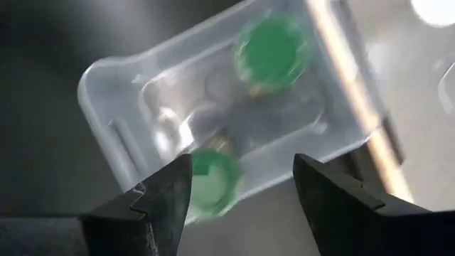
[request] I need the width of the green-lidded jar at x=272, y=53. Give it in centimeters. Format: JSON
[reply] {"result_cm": 5}
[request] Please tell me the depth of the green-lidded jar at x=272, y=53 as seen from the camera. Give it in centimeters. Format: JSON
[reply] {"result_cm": 13}
